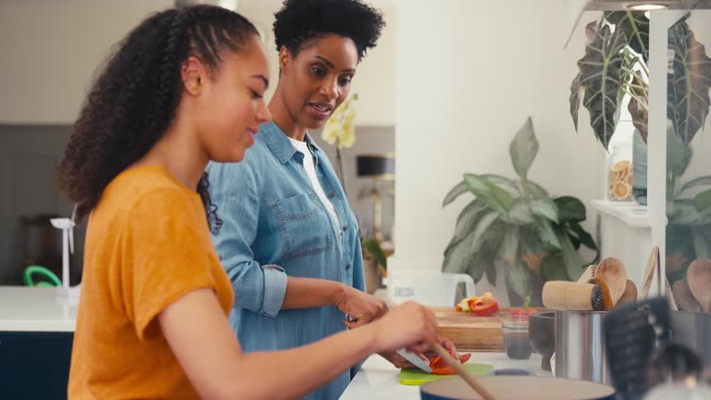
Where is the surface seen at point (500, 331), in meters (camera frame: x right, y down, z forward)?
(0.34, 0.30, 2.00)

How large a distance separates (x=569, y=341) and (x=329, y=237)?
597mm

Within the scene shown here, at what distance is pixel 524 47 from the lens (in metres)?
3.58

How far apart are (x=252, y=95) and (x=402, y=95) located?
2.69 meters

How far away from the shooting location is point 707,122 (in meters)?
1.18

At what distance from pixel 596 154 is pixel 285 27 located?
201 centimetres

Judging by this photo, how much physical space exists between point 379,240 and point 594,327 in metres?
6.03

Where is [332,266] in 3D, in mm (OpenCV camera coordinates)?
(-47, 137, 1788)

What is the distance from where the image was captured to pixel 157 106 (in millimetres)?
1003

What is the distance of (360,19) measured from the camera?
1.84 m

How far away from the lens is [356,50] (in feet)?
6.07

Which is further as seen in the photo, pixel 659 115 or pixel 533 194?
pixel 533 194

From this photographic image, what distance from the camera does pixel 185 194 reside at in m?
0.95

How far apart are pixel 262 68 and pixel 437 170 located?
2674 mm

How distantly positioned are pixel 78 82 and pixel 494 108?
453 cm

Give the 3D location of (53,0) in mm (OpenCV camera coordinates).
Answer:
(-2432, -1606, 6953)

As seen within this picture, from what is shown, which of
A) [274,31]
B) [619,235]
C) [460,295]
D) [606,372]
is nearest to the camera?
[606,372]

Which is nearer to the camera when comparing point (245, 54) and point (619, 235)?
point (245, 54)

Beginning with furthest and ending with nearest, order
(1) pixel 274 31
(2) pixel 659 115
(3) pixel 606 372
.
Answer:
(1) pixel 274 31
(2) pixel 659 115
(3) pixel 606 372

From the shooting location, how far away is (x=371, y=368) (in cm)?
182

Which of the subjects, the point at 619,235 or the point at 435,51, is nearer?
the point at 619,235

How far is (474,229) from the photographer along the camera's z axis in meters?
3.36

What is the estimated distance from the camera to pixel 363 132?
7523 mm
